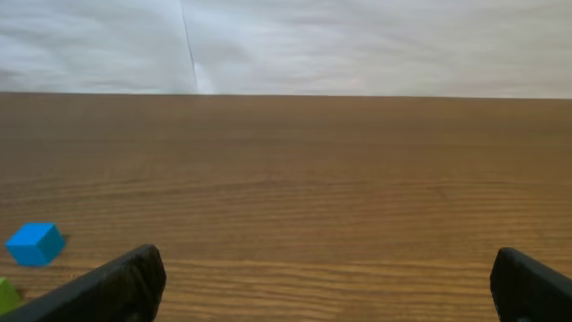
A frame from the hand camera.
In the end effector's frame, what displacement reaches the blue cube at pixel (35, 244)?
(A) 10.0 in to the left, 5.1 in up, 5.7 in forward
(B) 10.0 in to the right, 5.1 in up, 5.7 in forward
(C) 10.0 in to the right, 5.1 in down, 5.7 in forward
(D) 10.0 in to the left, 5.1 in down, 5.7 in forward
(D)
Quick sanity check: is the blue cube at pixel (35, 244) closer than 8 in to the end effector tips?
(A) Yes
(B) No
(B)
